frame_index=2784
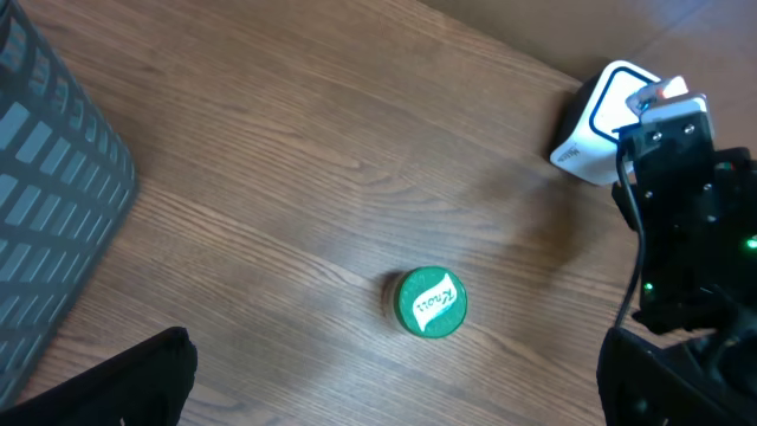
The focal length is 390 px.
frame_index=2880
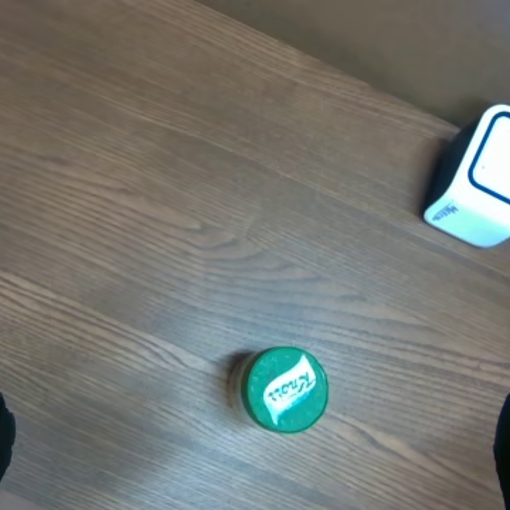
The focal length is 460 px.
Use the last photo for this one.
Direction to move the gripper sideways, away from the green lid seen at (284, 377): left.
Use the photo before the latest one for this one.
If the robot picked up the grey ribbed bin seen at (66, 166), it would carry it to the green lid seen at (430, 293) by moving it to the right in the frame.
